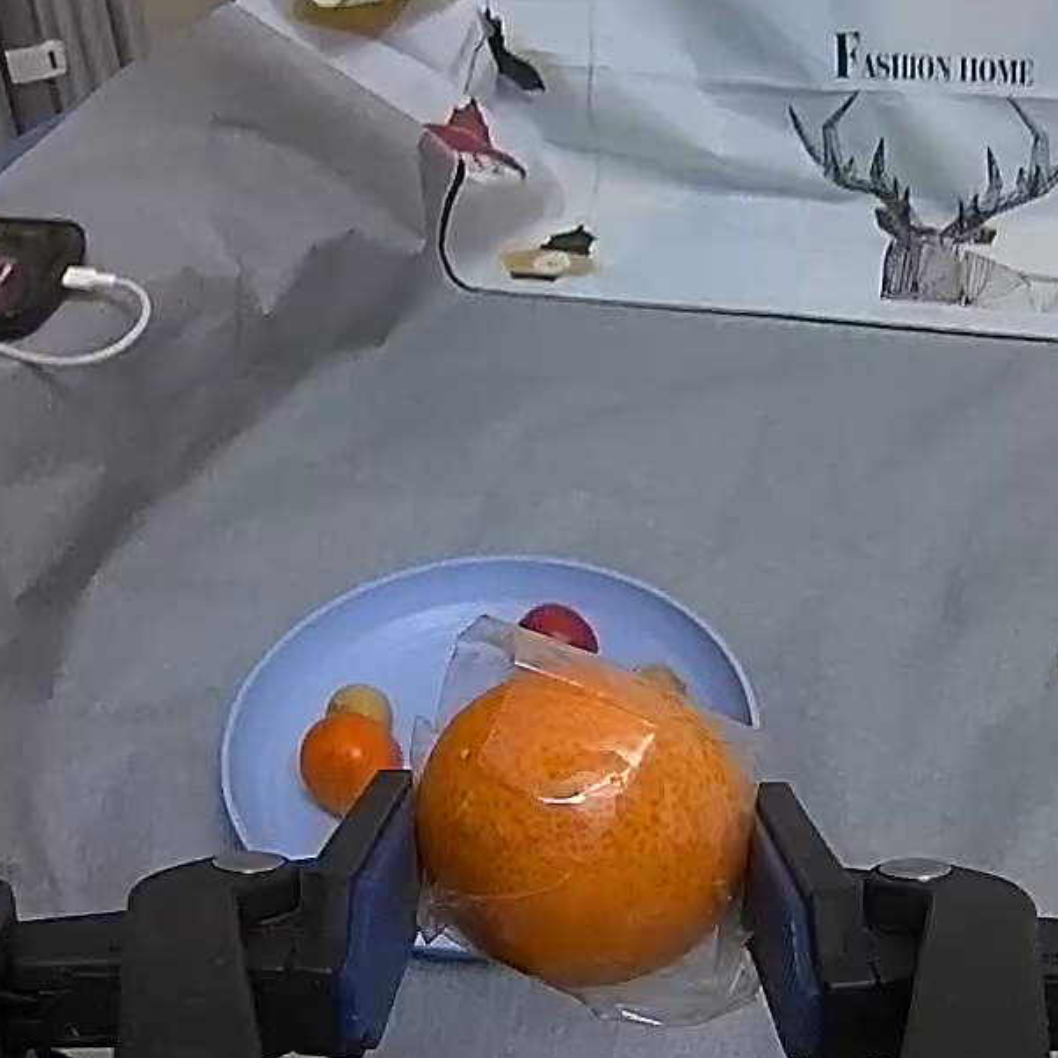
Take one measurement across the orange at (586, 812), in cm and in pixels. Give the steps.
True size: about 3.3 cm
Opposite edges: (521, 968), (642, 681)
Size in the image = sqrt((642 - 521)^2 + (968 - 681)^2) = 311 px
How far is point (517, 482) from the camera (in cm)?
64.1
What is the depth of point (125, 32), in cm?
119.9
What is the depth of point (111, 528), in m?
0.554
